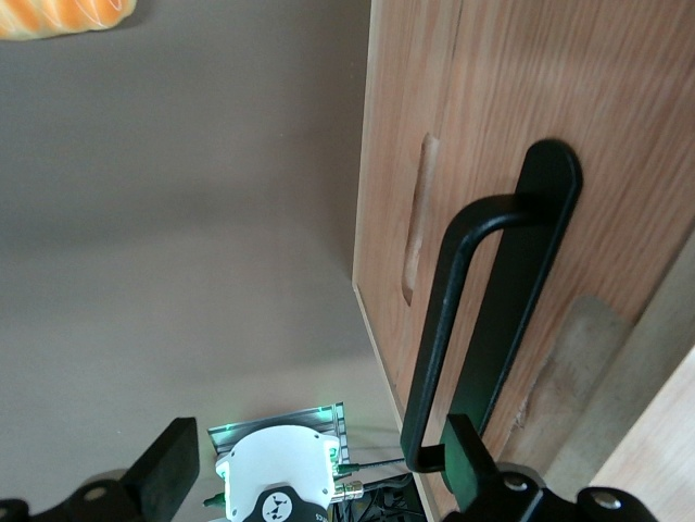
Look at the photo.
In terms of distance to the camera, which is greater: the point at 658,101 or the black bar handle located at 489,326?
black bar handle located at 489,326

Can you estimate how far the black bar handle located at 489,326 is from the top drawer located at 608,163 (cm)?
8.9

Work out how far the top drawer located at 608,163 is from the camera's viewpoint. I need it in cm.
12.2

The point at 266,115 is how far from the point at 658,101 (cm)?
31.3

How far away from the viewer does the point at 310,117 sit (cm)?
37.3

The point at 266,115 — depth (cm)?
36.4

